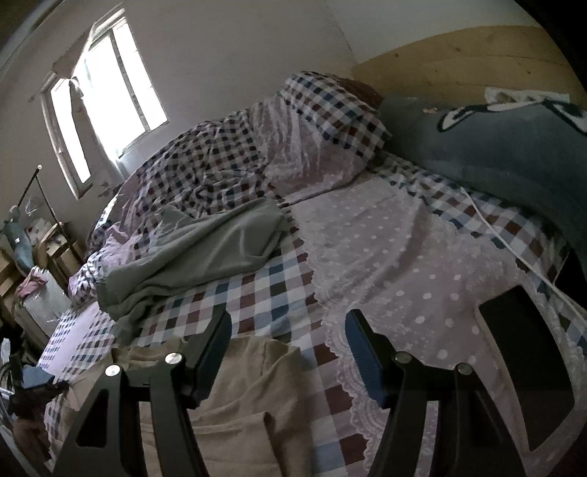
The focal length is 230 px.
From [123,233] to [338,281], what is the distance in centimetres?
89.9

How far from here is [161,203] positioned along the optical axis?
72.8 cm

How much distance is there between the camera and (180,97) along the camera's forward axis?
3.083ft

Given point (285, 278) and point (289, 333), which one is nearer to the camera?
point (289, 333)

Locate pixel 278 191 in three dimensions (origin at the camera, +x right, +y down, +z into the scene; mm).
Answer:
(-32, -183, 636)

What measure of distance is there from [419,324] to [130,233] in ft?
3.16

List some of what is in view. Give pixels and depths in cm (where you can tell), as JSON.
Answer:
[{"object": "black tablet", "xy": [525, 367]}, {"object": "crumpled grey-green garment", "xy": [206, 239], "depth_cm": 43.1}, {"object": "white cable", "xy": [514, 253]}, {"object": "blue cushion", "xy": [495, 147]}, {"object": "bunched checked duvet", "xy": [220, 158], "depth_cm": 76.5}]

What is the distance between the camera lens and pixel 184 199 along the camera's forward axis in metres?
0.71

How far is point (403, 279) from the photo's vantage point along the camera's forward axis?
0.24 m

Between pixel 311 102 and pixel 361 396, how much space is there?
694 millimetres

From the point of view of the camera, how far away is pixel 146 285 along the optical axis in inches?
15.73

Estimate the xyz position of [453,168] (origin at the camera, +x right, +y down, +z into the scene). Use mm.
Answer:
(332, -175, 345)

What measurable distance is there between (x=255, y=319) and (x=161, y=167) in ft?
2.62

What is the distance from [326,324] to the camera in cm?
23.1

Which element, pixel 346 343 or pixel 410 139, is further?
pixel 410 139

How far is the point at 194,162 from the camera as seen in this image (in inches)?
30.65

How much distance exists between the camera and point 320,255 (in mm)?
353

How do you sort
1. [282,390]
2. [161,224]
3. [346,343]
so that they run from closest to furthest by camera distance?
[282,390], [346,343], [161,224]
